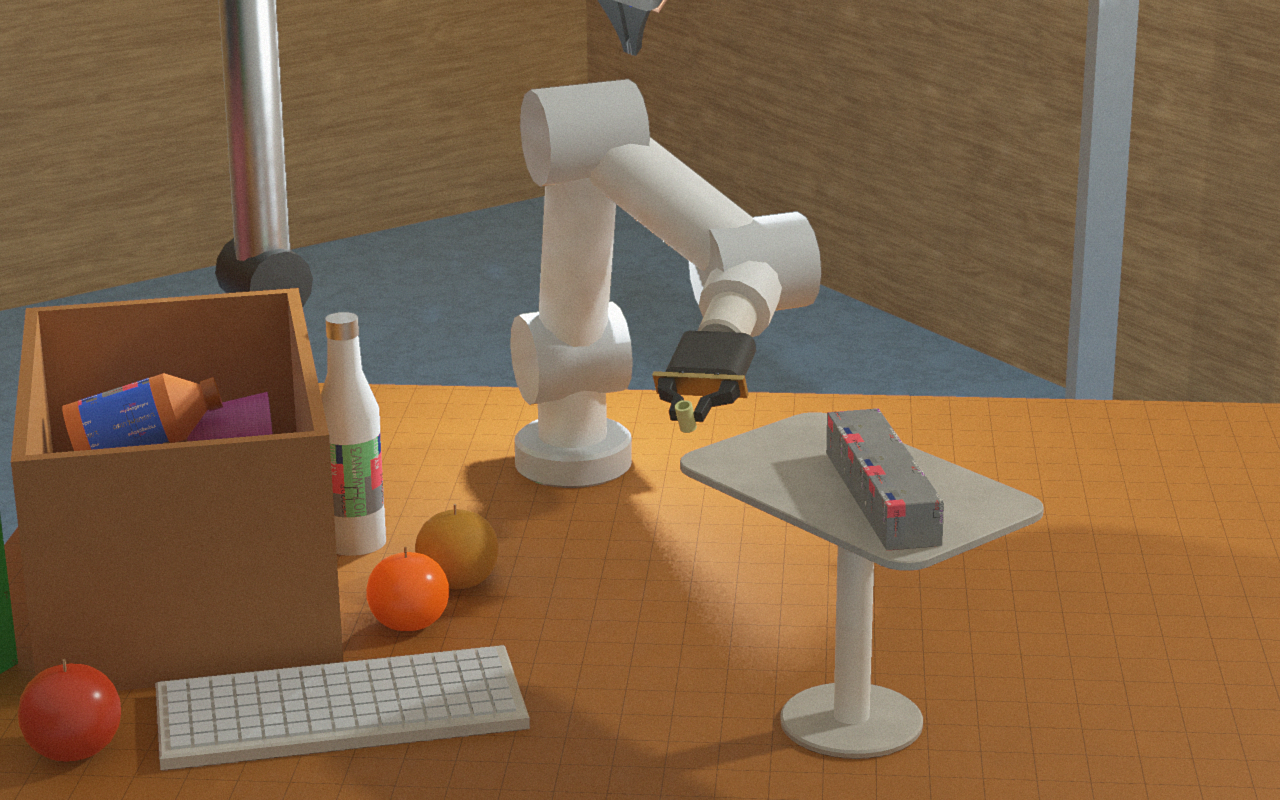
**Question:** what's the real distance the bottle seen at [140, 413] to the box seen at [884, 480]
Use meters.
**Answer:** 0.76 m

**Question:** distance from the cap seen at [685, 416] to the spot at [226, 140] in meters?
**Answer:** 3.77 m

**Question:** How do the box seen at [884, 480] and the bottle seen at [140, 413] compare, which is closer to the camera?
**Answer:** the box

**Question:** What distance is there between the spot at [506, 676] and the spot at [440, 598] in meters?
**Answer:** 0.12 m

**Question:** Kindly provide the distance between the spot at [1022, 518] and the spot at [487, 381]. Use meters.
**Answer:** 3.30 m

